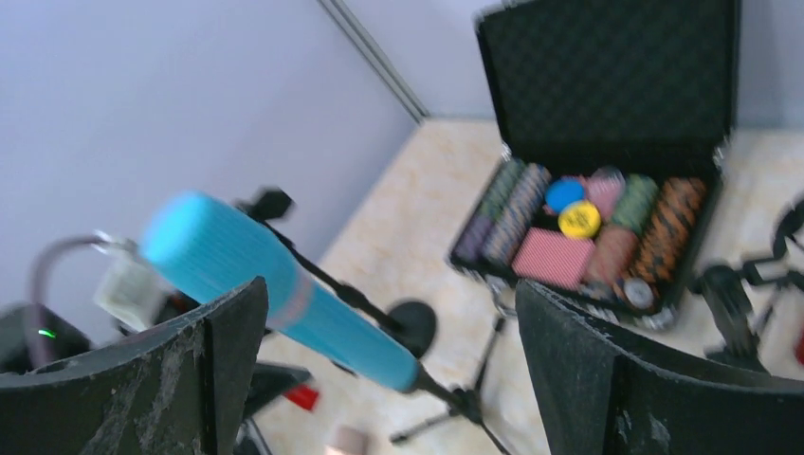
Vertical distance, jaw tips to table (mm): 366
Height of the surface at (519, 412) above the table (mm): 0
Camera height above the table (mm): 464
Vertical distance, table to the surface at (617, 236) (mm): 46
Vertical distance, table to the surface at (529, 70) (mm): 142
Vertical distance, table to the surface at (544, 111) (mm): 86
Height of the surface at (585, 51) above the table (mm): 153
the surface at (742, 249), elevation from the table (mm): 0
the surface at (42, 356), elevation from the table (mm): 393
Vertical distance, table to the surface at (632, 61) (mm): 135
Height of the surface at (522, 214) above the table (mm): 39
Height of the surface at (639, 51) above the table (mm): 144
